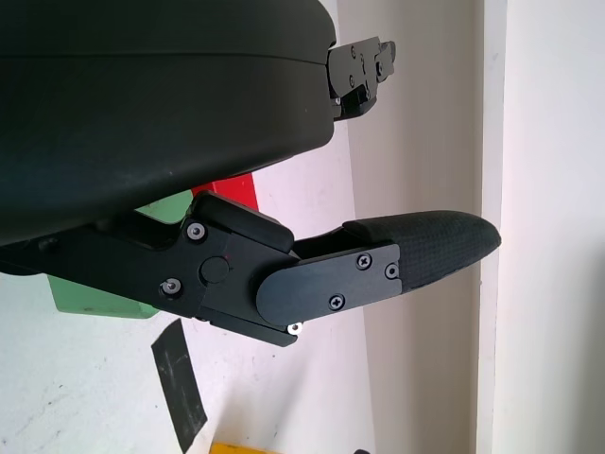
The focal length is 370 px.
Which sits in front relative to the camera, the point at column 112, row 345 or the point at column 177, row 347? point at column 112, row 345
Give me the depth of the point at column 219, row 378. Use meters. 0.294
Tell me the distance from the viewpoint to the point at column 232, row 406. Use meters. 0.312
